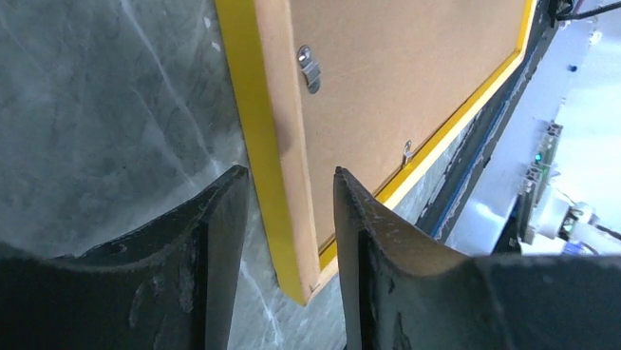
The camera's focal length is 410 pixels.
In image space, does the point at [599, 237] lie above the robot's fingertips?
No.
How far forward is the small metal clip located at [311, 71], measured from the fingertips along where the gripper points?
4.5 cm.
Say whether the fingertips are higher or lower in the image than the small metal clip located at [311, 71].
Lower.
